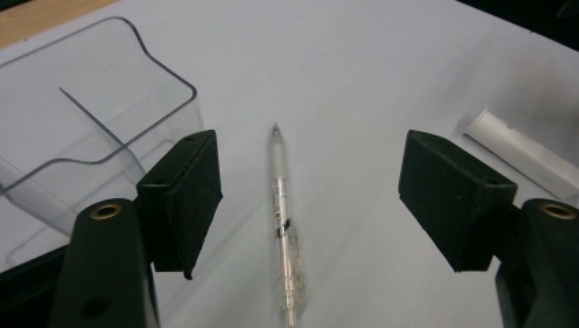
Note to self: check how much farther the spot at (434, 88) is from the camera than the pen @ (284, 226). ~8.4 centimetres
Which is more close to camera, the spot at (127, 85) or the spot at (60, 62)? The spot at (60, 62)
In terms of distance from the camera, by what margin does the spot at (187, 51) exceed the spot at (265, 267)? ~10.3 centimetres
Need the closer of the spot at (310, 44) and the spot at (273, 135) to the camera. The spot at (273, 135)
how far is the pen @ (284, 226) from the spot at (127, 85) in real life ~13.0 centimetres
